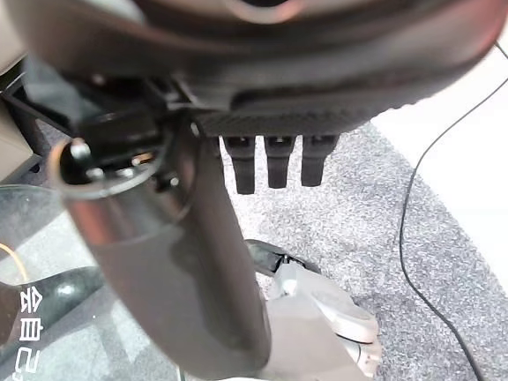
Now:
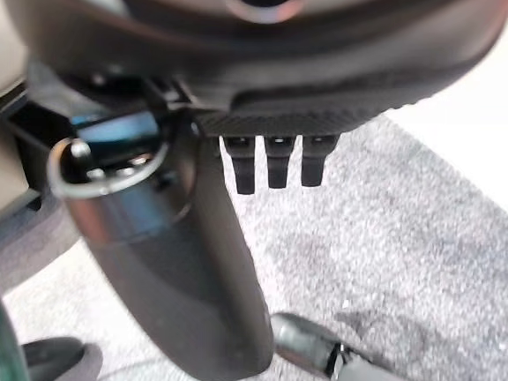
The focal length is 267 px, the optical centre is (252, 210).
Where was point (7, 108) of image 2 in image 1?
[11, 86]
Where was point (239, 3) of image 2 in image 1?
on the gripper
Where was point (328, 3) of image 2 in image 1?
on the gripper
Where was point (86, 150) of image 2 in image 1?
on the gripper
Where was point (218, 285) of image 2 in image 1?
on the gripper
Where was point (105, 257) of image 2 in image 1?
on the gripper
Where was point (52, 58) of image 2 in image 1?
on the gripper
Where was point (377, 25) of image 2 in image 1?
on the gripper
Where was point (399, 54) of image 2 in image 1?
on the gripper
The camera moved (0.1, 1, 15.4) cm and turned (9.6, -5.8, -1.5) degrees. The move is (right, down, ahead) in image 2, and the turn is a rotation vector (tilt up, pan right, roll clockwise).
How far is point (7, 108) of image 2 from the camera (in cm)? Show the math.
Same point in image 1: (11, 86)
Lens distortion: small
Without the rotation = (11, 86) rotated by (-9.6, 5.8, 1.5) degrees = (70, 139)
Parallax in x = 70 − 7 = 63 px
Pixels from centre = 70 − 252 = -182 px
Depth = (focal length × move right − pixels from centre × move ahead) ÷ parallax = (267 × 0.1 − (-182) × 15.4) ÷ 63 = (26.7 − (-2802.8)) ÷ 63 = 2829.5 ÷ 63 = 44.9 cm
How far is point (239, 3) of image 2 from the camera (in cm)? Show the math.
Same point in image 1: it moves with the camera, so can't triangulate
Estimated depth ≈ 4.4 cm
